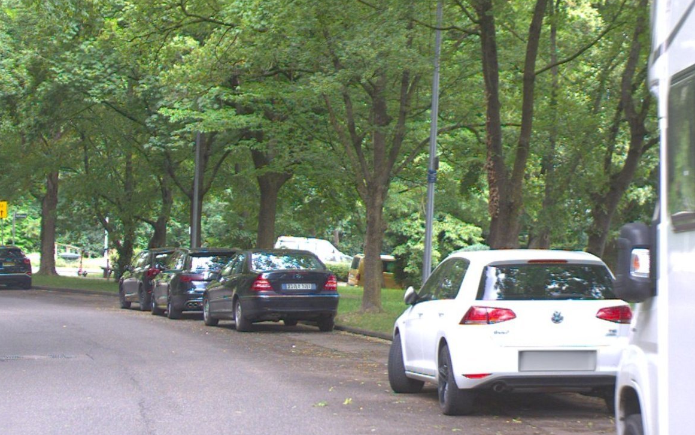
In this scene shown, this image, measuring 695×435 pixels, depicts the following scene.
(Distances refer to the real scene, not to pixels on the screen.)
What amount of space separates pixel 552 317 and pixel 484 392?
2.99ft

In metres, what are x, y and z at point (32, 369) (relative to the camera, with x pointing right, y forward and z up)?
(-3.80, 24.66, -1.82)

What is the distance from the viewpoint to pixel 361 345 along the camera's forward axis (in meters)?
30.0

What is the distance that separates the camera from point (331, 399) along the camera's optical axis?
19.9m

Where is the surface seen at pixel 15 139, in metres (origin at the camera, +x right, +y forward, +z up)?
(-12.19, 75.29, 2.82)

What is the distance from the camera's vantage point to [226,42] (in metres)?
40.9

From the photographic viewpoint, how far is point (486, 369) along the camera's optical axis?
694 inches

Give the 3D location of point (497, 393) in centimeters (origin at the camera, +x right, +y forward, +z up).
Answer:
(133, 1814, -154)

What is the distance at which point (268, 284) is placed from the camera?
34368 mm

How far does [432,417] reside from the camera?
18.1 meters

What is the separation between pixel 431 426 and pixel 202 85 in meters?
24.3

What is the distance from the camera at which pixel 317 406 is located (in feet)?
62.6

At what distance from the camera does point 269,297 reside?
1354 inches

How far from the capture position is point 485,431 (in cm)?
1661
